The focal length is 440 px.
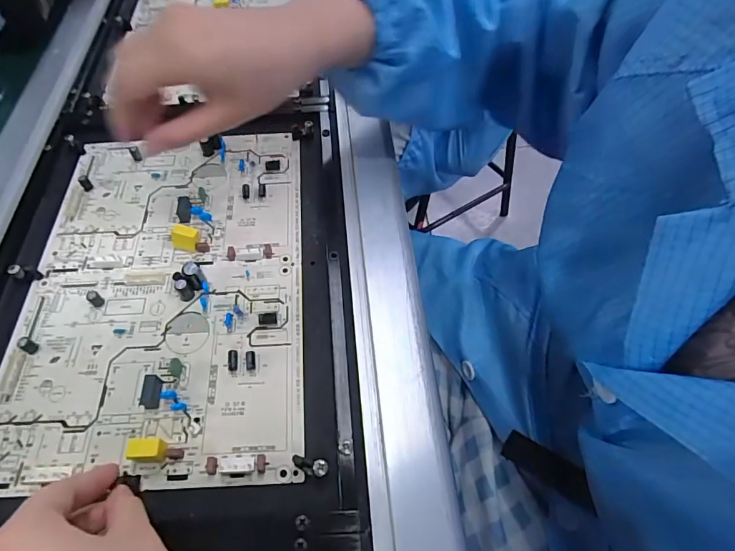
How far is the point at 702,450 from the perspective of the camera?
21.1cm

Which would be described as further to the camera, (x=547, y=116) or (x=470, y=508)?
(x=470, y=508)

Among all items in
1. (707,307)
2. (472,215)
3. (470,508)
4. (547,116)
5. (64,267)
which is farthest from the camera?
(472,215)

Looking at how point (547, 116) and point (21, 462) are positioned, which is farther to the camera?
point (547, 116)

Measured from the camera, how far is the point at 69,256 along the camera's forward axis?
1.032 ft

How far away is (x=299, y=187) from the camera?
361 mm

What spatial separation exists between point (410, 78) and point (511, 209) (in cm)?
104.8

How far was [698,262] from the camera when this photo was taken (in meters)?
0.213

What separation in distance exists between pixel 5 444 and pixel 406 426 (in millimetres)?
372

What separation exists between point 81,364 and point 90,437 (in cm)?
4.9

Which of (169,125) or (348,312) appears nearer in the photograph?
(169,125)

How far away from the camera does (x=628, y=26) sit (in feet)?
0.828

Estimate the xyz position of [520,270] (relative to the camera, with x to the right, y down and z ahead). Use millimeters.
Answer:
(169, -7, 514)

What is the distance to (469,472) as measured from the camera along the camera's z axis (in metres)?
0.447

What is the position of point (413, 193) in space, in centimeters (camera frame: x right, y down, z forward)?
(9.0, -16.9, 89.2)

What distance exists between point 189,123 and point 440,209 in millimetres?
1039

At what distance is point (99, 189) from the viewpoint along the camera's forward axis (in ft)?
1.146

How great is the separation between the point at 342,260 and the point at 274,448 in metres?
0.133

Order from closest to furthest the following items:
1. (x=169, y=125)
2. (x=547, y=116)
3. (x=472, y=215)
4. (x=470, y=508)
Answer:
(x=169, y=125), (x=547, y=116), (x=470, y=508), (x=472, y=215)

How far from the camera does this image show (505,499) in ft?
1.417

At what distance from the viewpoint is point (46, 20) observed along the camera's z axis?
1.290 ft

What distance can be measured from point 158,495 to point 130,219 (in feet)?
0.677

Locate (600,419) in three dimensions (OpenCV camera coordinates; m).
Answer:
(0.141, 0.087, 0.290)
